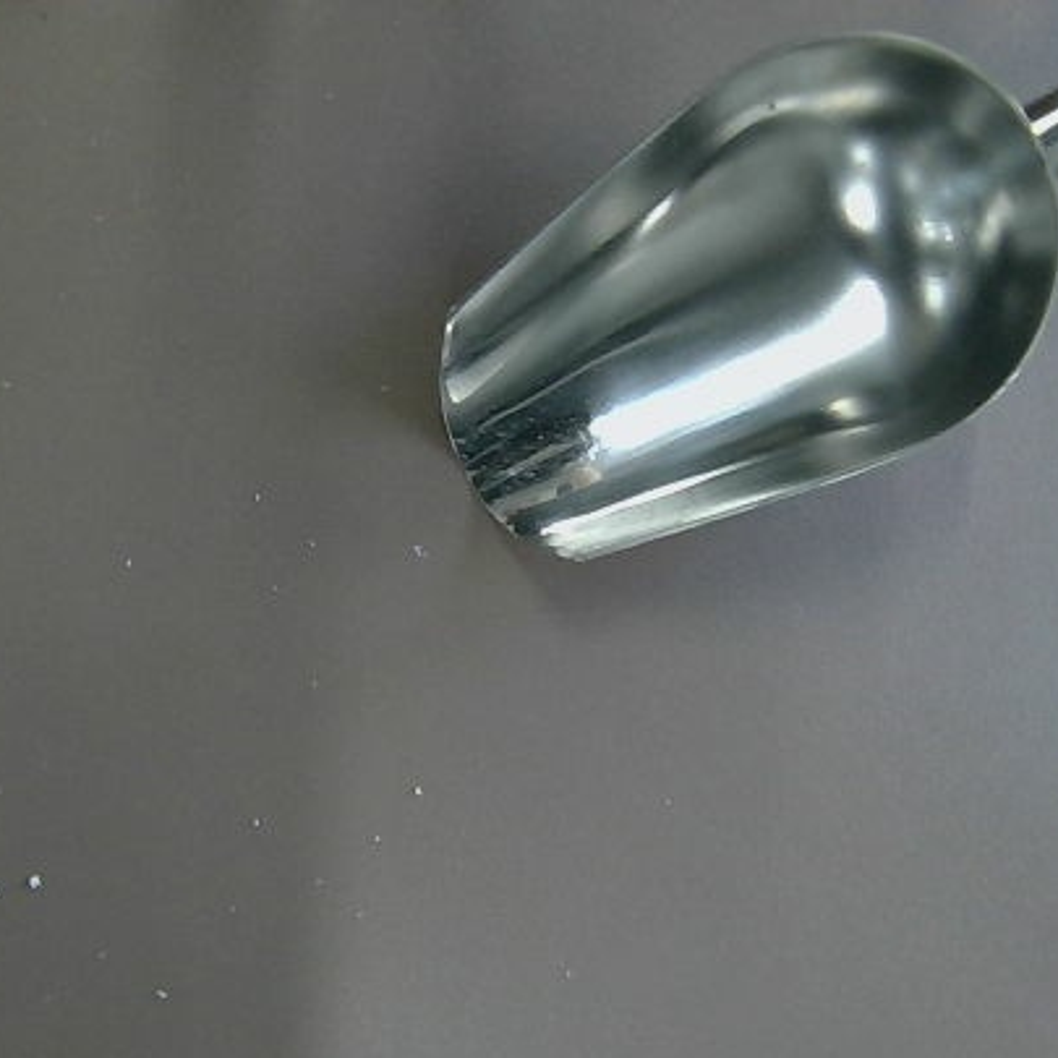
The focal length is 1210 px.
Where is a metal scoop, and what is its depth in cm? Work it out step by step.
Position in the image: (766, 291)
Edges: (746, 65), (999, 391)
Span in pixels = sqrt((999 - 746)**2 + (391 - 65)**2) = 413 px
Actual span ~ 9.5 cm
Distance = focal length * actual span / span in pixels = 1210 * 9.5 / 413 = 27.8 cm
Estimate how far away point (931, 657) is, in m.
0.316
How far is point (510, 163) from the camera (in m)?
0.316
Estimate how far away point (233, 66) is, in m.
0.316
